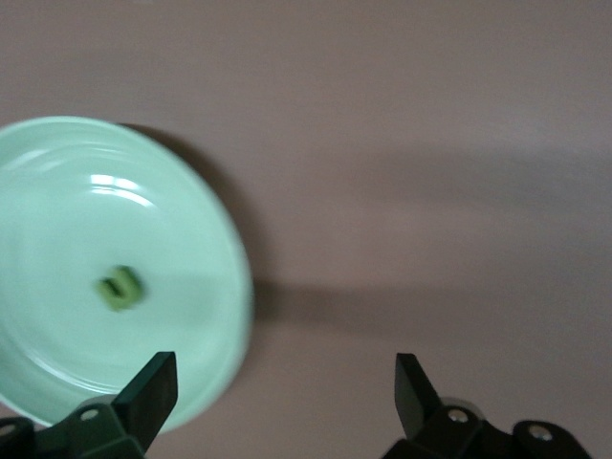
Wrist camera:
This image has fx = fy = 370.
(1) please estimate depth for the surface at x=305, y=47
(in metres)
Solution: The camera is 0.206 metres from the surface at x=305, y=47.
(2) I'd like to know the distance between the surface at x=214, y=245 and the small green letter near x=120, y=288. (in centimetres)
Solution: Around 7.0 centimetres.
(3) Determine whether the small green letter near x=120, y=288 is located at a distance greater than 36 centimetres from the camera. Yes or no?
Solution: No.
